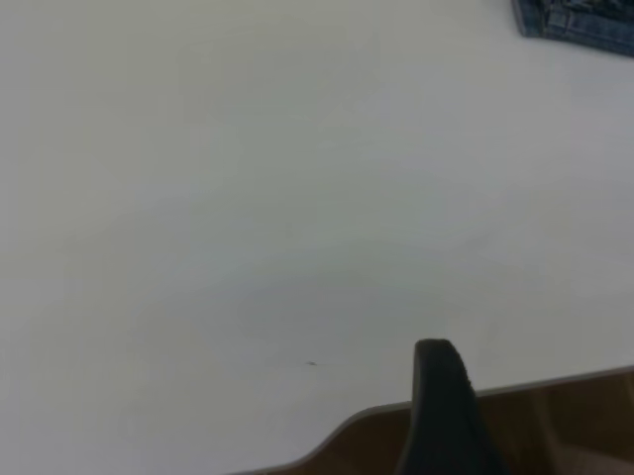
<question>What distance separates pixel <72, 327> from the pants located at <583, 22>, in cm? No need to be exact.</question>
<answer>Roughly 44 cm.</answer>
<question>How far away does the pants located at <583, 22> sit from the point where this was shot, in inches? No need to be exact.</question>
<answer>Roughly 19 in.</answer>
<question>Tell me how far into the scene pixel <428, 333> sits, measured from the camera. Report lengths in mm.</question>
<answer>Roughly 371 mm.</answer>
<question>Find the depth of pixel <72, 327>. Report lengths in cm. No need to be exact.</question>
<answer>Roughly 41 cm.</answer>
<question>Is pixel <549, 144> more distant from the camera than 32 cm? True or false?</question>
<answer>True.</answer>
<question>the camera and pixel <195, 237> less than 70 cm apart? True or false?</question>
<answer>True.</answer>
